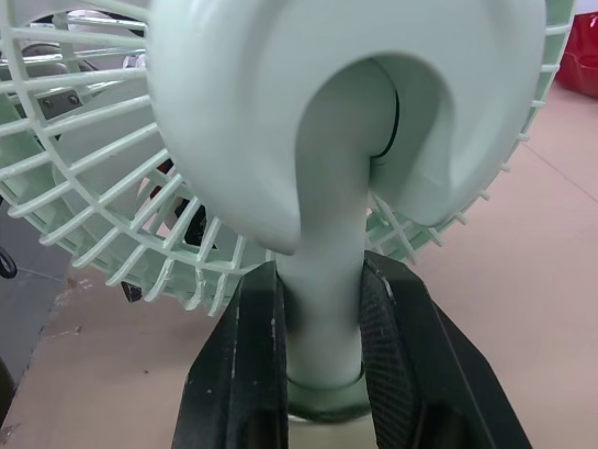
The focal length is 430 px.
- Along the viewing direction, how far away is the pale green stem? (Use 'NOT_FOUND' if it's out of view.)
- 3 inches
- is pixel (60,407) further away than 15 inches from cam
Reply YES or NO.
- NO
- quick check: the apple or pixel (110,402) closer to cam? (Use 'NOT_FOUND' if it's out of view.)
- NOT_FOUND
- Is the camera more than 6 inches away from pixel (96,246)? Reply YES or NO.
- NO
